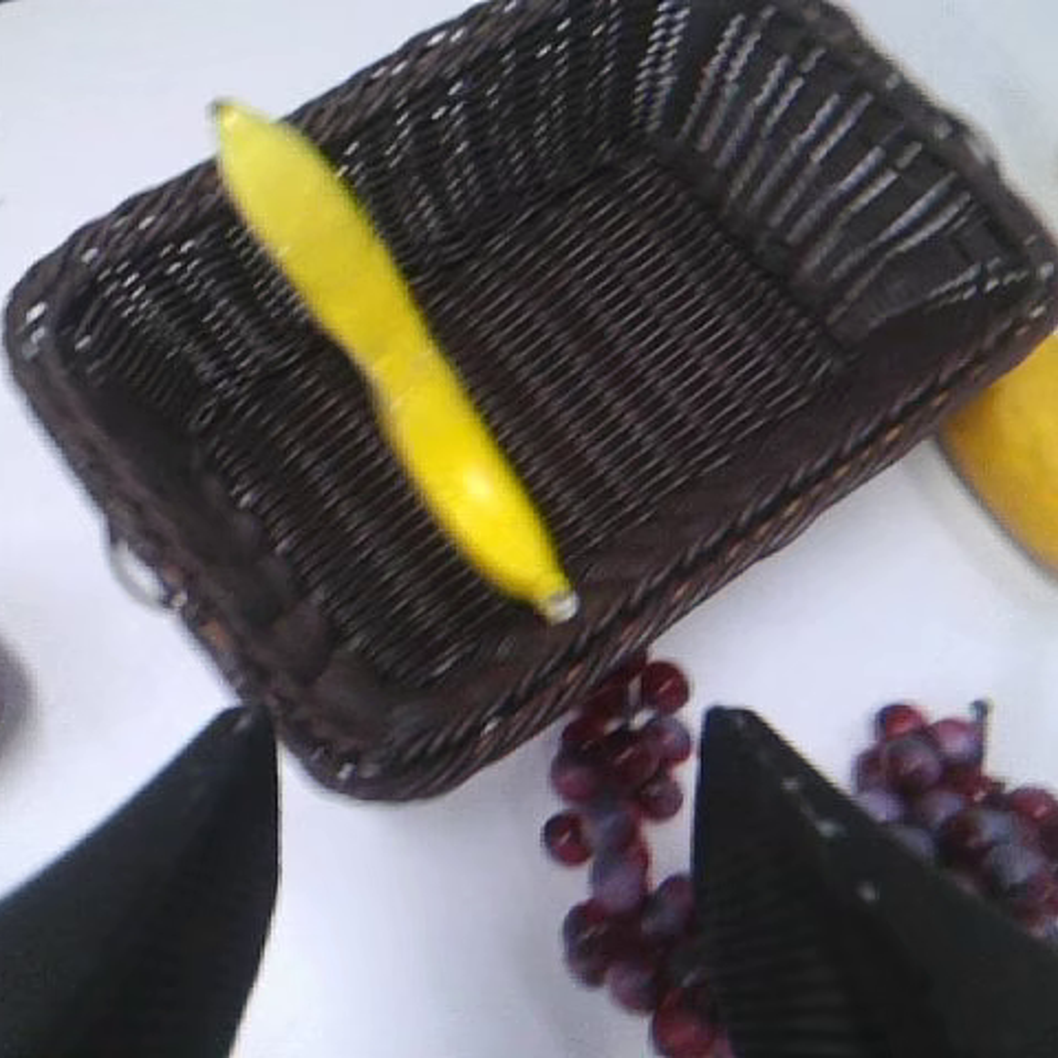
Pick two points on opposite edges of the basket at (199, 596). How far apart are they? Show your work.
Real size ≈ 28.2 cm
Edges: (166, 589), (876, 48)
Apparent size = √((876 − 166)² + (589 − 48)²) = 893 px
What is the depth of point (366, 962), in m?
0.364
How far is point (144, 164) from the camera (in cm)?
42.9
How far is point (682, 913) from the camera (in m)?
0.332
